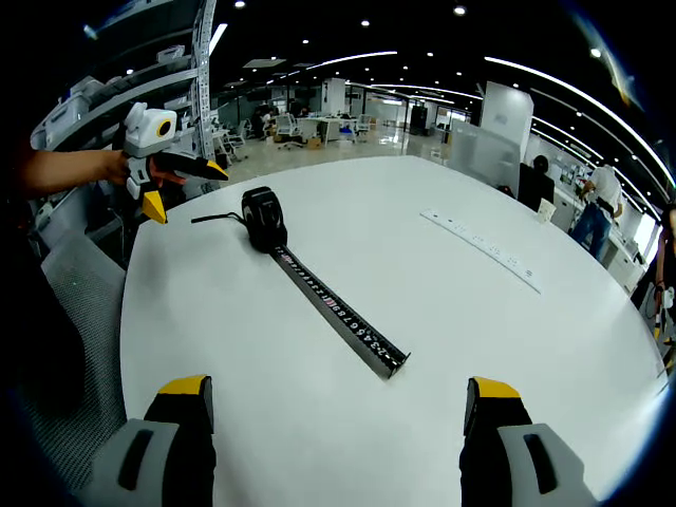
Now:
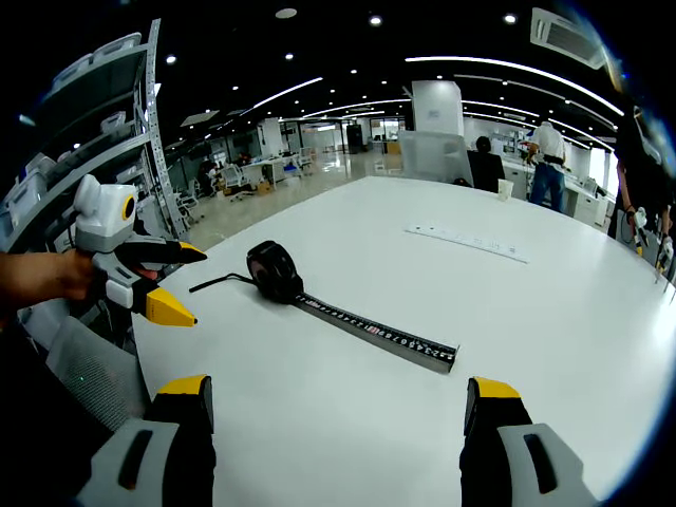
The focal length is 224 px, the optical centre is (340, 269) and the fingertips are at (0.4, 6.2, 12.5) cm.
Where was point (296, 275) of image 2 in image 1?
[281, 225]
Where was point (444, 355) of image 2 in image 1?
[390, 357]
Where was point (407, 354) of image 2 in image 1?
[352, 341]
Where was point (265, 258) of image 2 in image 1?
[254, 202]
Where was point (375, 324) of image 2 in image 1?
[334, 297]
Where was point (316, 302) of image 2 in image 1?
[291, 257]
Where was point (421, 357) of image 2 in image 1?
[365, 350]
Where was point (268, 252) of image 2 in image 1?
[259, 197]
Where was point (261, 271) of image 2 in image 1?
[249, 215]
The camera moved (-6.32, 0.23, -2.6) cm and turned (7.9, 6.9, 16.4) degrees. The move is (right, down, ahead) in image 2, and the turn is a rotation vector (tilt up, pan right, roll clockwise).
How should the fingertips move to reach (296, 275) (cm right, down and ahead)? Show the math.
In image 1: (281, 225)
Lens distortion: small
Without the rotation = (281, 225) rotated by (-7.9, -6.9, -16.4) degrees = (246, 278)
Disparity in x = 246 - 296 = -50 px
Pixels from centre = 246 - 340 = -94 px
Depth = (focal length * move right - pixels from centre * move ahead) / disparity = (224 * (-6.32) - (-94) * (-2.6)) / (-50) = (-1415.68 - 244.4) / (-50) = -1660.08 / (-50) = 33.2 cm
Right of the camera = (x - centre x) * depth / focal length = (296 - 340) * 33.2 / 224 = -6.5 cm
Down from the camera = (y - centre y) * depth / focal length = (275 - 269) * 33.2 / 224 = 0.9 cm
Offset = (right, down, depth) - fingertips = (-6.5, 0.9, 33.2) - (0.4, 6.2, 12.5) = (-6.9, -5.3, 20.7) cm
Would closing now pinch that exact spot? no
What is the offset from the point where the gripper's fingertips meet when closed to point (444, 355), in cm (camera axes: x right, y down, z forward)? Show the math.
In image 1: (390, 357)
Lens distortion: too large to triangulate
Estimated depth ≈ 20.5 cm
Right of the camera ≈ 11.0 cm
Down from the camera ≈ 9.0 cm
Offset = (right, down, depth) - fingertips = (11.0, 9.0, 20.5) - (0.4, 6.2, 12.5) = (10.6, 2.8, 8.0) cm
Would closing now pinch that exact spot? no
